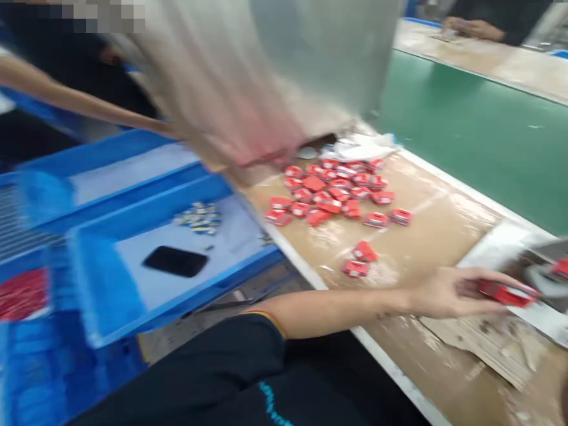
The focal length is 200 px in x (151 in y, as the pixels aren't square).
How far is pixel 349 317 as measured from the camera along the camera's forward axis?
0.888ft

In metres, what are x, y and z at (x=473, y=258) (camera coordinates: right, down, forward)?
(0.323, 0.107, 0.278)

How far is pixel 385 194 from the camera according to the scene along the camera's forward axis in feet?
1.23

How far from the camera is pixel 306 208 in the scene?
41.1 cm

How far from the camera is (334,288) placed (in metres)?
0.34

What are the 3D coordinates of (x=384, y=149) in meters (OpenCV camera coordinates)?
(0.244, -0.210, 0.449)

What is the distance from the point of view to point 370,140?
467mm

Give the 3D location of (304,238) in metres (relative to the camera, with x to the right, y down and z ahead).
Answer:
(0.043, 0.069, 0.415)

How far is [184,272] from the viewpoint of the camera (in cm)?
68.6

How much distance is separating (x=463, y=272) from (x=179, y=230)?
786 millimetres

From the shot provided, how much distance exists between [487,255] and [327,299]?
0.29 m

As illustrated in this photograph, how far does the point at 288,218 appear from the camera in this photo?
428 mm

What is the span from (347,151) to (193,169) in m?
0.52

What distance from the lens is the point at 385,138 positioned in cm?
46.0

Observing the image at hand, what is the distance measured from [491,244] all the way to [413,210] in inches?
6.27

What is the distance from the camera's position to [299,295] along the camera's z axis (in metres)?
0.30

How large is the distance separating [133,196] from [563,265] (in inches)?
39.35

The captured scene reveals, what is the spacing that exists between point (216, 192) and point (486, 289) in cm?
77.3
